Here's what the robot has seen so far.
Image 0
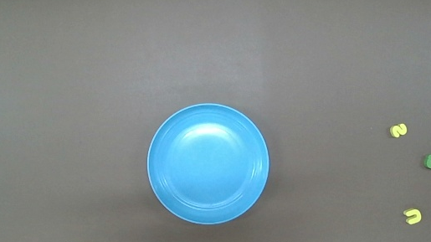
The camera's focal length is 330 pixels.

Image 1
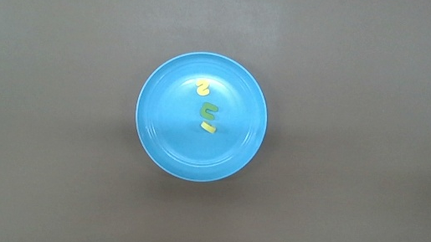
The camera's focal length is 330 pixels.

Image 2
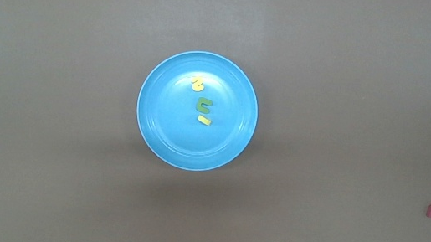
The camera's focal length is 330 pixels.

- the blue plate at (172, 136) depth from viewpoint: 21.8 inches.
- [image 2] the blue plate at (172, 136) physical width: 7.8 inches.
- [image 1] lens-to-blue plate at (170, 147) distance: 20.1 inches.
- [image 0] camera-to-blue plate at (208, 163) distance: 21.3 inches.
